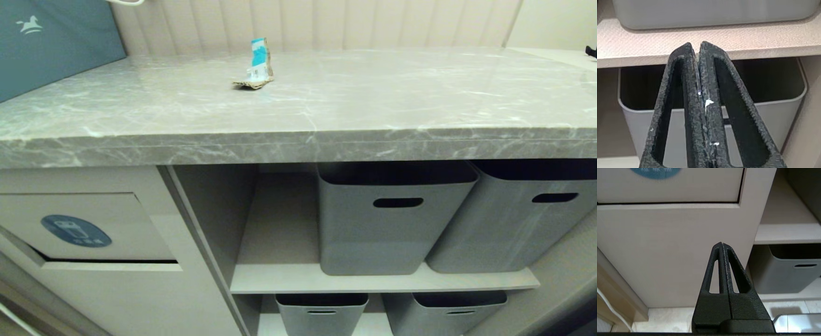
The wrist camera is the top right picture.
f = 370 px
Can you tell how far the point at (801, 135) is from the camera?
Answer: 55.6 centimeters
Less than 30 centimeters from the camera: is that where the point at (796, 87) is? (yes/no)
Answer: No
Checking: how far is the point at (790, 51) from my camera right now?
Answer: 41.0 centimeters
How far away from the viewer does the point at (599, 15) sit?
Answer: 42.6 centimeters
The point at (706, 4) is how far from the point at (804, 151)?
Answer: 27.9 centimeters
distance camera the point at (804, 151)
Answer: 54.7 centimeters
